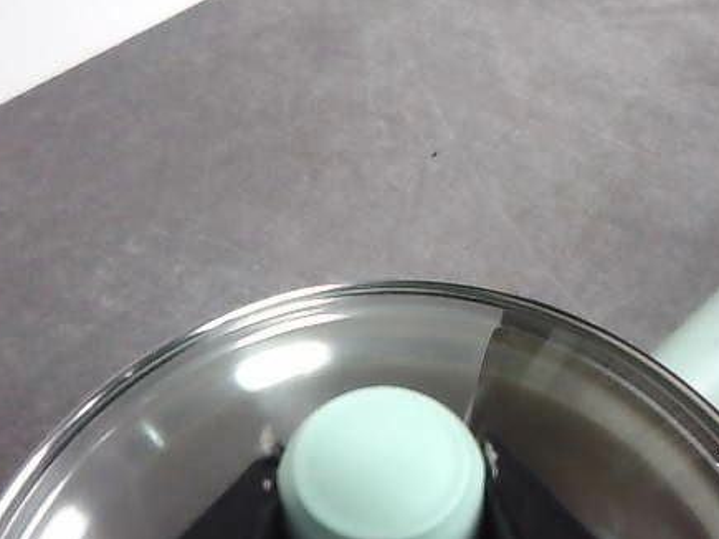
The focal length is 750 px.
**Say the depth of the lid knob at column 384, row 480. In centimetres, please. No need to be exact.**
Roughly 10 cm.

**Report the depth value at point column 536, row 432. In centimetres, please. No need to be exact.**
Roughly 18 cm.

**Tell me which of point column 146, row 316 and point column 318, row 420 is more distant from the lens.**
Point column 146, row 316.

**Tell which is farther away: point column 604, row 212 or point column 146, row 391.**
Point column 604, row 212.

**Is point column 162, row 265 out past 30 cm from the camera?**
Yep.

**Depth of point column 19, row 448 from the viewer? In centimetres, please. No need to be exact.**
Roughly 33 cm.

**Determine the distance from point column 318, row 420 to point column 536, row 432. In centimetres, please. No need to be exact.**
Roughly 9 cm.

